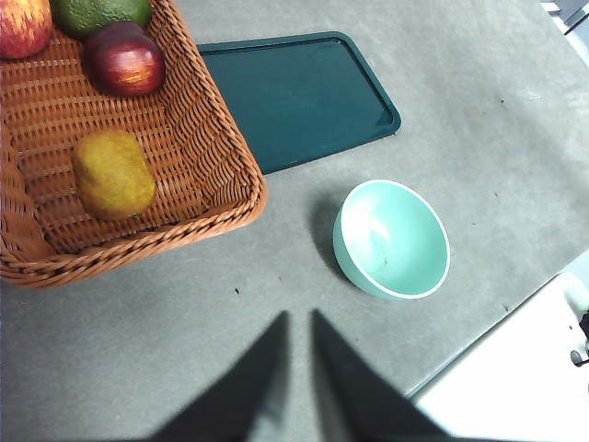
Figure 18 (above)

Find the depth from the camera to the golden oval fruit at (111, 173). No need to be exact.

It's 306 mm away.

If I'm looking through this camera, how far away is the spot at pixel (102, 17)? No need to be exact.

360 mm from the camera.

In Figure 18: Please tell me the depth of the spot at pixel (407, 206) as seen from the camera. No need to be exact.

The depth is 435 mm.

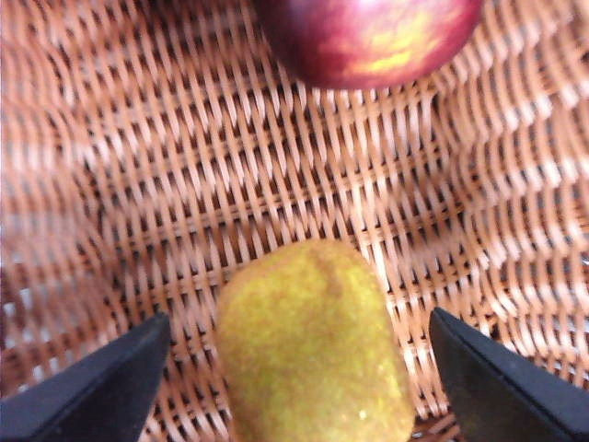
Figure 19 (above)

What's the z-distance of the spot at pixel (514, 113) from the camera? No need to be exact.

It's roughly 129 mm from the lens.

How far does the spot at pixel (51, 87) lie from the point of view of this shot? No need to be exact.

It's about 145 mm away.

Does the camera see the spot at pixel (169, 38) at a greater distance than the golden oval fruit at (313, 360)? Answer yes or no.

yes

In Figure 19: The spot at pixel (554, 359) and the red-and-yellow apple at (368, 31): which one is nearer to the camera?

It looks like the red-and-yellow apple at (368, 31) is nearer.

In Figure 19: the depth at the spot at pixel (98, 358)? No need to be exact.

Close to 94 mm.

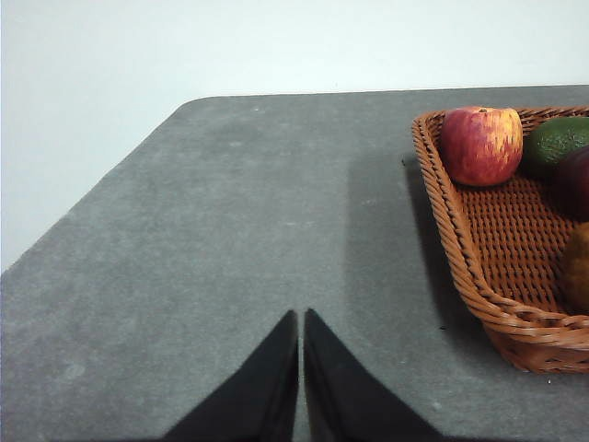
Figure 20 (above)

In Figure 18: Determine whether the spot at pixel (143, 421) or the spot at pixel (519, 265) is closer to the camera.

The spot at pixel (143, 421), I think.

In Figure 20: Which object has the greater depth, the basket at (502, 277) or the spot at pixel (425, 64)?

I think the spot at pixel (425, 64).

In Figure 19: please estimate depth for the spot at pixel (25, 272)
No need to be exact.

Somewhere near 122 mm.

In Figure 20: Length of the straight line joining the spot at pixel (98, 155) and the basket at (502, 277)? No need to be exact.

Roughly 754 mm.

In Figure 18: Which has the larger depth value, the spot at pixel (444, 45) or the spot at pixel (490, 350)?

The spot at pixel (444, 45) is farther.

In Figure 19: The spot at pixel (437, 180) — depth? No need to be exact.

It's about 158 mm away.

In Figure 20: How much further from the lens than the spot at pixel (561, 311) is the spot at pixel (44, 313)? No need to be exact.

39 mm farther.

